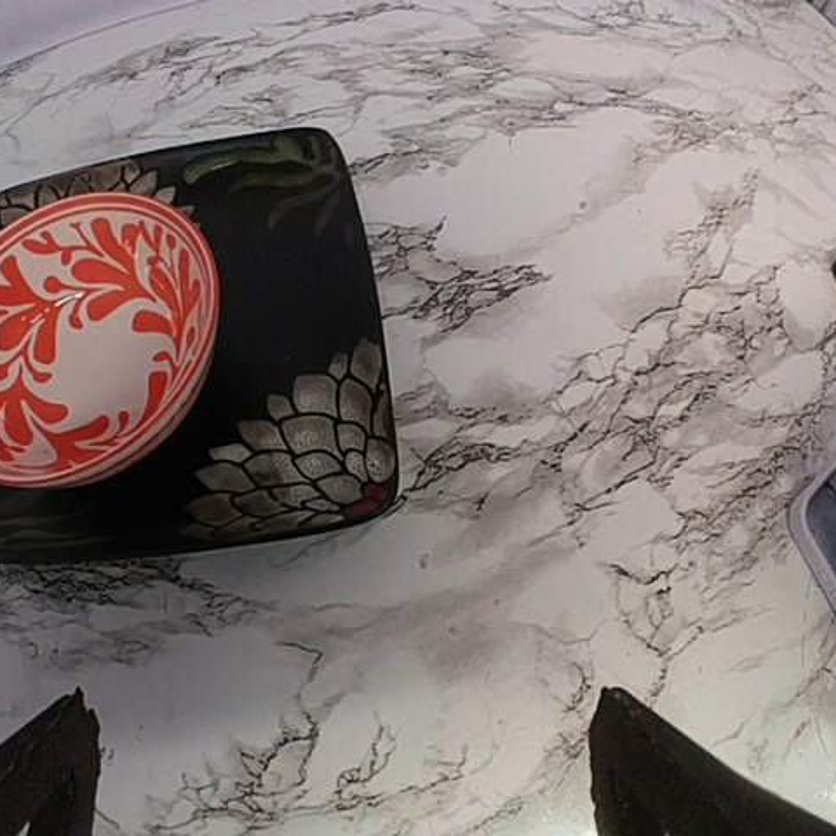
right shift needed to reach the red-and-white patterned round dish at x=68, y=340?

no

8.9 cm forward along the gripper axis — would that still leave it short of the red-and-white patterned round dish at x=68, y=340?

yes

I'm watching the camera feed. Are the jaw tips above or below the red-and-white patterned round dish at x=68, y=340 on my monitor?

below

